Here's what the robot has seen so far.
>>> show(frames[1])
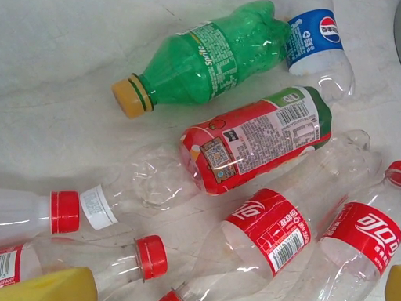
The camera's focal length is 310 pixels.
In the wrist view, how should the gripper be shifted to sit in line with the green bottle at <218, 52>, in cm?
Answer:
1 centimeter to the left; 5 centimeters up.
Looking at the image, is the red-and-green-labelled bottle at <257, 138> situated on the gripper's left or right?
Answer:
Right.
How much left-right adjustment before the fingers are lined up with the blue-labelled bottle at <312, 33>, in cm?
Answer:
7 centimeters to the right.
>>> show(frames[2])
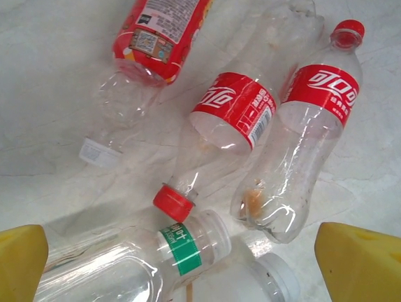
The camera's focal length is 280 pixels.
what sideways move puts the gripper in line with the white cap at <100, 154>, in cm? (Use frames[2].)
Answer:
6 centimeters to the left.
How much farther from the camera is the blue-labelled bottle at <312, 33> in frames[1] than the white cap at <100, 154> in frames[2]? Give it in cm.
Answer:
8 centimeters.
